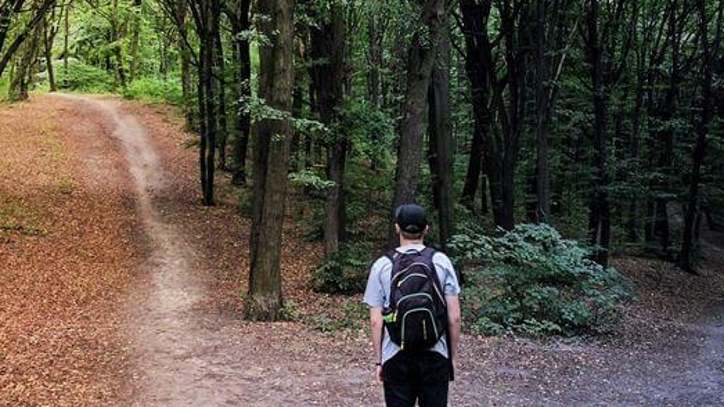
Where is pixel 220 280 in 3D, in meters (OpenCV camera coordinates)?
(-2.96, 1.63, 15.25)

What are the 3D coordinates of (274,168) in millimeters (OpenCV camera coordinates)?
(-1377, -558, 11520)

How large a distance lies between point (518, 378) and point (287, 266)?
849cm

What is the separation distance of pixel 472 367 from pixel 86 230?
12.4 meters

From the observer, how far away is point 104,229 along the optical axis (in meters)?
19.0

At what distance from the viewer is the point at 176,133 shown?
113ft

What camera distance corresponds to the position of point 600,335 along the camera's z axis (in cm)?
1244

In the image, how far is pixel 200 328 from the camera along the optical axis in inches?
440

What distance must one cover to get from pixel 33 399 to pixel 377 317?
4.97 meters

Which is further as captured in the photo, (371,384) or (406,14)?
(406,14)

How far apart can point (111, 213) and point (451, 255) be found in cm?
1081

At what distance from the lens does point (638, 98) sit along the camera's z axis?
2423 cm

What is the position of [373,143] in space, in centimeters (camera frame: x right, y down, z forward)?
(27, -136, 1611)

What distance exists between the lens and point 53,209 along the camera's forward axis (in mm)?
19933

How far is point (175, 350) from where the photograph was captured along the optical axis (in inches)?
390

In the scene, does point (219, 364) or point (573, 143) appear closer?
point (219, 364)

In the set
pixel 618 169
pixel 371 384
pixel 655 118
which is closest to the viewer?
pixel 371 384

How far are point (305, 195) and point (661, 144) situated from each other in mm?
14969

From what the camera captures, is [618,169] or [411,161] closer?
[411,161]

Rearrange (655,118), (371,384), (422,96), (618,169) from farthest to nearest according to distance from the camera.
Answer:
(655,118) → (618,169) → (422,96) → (371,384)

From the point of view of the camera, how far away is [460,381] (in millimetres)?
8850

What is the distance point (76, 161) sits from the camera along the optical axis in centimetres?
2752

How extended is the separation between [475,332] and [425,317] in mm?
7707
